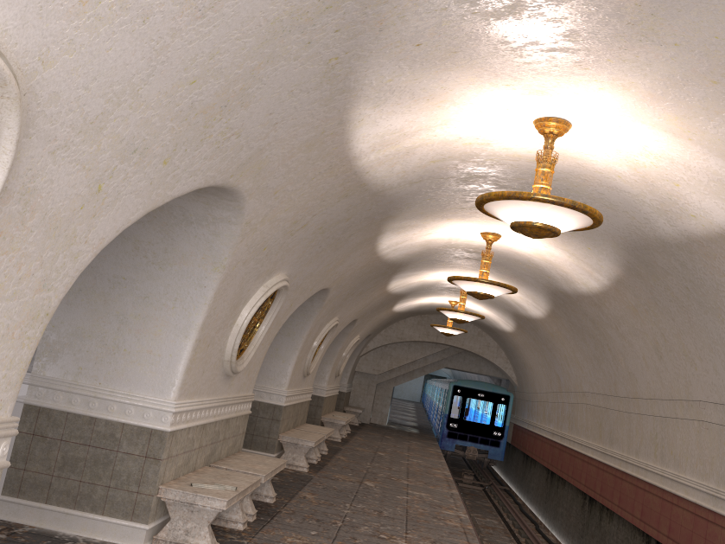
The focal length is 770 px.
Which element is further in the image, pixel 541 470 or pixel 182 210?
pixel 541 470

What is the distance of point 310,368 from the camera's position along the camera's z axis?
47.2ft

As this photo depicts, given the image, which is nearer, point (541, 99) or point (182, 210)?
point (541, 99)

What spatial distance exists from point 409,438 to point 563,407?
688 centimetres

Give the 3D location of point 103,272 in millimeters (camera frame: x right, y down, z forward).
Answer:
(-2224, 6, 6670)

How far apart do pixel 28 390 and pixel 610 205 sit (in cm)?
575

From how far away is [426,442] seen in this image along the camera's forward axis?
910 inches

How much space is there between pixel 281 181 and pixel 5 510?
12.1 ft

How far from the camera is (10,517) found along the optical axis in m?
6.62

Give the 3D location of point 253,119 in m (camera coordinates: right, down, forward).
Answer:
(-0.65, -0.91, 4.60)

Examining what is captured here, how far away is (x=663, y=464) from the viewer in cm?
1041

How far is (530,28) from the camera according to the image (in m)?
4.54

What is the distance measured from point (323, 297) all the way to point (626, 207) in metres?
5.54

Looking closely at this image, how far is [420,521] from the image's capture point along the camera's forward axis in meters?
10.00

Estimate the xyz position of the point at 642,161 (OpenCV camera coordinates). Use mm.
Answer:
(2331, -921, 6289)

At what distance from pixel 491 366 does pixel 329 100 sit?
913 inches

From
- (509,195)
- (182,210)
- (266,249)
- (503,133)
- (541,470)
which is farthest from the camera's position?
(541,470)

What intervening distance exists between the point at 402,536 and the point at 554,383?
10215 mm

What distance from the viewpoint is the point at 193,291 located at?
6.61 meters

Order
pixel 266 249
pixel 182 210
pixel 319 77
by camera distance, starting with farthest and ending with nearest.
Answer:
1. pixel 266 249
2. pixel 182 210
3. pixel 319 77

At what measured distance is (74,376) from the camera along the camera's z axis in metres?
6.76

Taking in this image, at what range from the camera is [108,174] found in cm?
382

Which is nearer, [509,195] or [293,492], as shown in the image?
[509,195]
